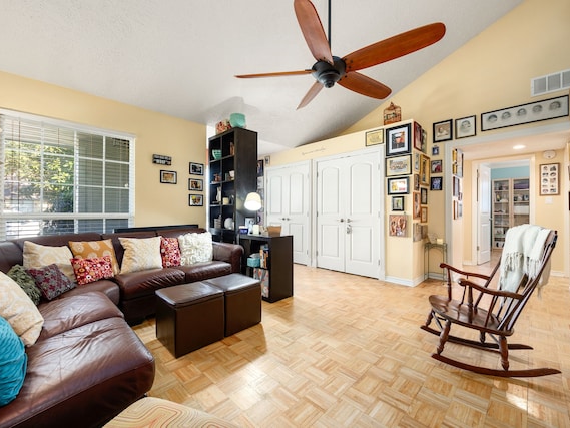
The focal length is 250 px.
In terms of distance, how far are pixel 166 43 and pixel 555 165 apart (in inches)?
245

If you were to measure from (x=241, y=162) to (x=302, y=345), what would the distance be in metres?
2.62

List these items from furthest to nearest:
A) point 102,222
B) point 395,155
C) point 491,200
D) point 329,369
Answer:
point 491,200, point 395,155, point 102,222, point 329,369

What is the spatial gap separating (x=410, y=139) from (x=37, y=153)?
4.91 m

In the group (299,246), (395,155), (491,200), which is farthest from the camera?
(491,200)

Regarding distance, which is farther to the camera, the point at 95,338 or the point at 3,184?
the point at 3,184

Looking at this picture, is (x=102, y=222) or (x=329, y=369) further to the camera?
(x=102, y=222)

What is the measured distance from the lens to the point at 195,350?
1994 mm

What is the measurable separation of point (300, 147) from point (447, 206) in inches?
112

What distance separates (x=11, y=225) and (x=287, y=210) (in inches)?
167

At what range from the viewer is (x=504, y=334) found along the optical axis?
1731 millimetres

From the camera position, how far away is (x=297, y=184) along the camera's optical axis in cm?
532

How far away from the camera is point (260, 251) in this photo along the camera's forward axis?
130 inches

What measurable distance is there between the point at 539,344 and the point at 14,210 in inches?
209

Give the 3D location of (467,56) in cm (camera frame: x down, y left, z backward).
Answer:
(-239, -275, -395)

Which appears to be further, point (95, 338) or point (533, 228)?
point (533, 228)

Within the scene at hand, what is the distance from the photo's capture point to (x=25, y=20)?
213cm

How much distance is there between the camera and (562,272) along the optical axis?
4372 mm

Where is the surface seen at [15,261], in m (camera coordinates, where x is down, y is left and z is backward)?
(0.41, 2.37, -2.08)

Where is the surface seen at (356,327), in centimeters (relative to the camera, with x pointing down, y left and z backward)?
(109, -68, -246)

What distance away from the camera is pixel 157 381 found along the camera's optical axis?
162 cm

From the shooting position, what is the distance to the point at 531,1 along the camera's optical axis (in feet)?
11.5

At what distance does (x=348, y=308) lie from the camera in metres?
2.94
